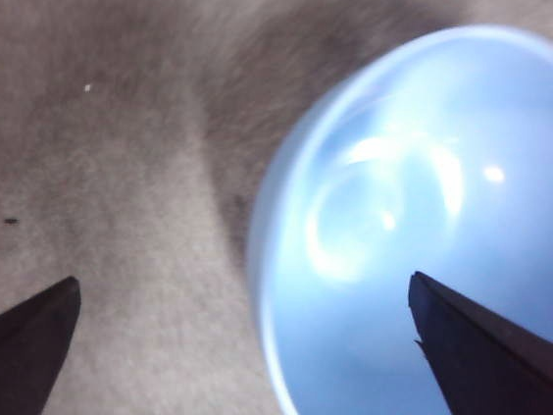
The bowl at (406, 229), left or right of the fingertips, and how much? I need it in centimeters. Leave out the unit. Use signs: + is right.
6.1

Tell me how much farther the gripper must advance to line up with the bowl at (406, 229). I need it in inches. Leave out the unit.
1.9

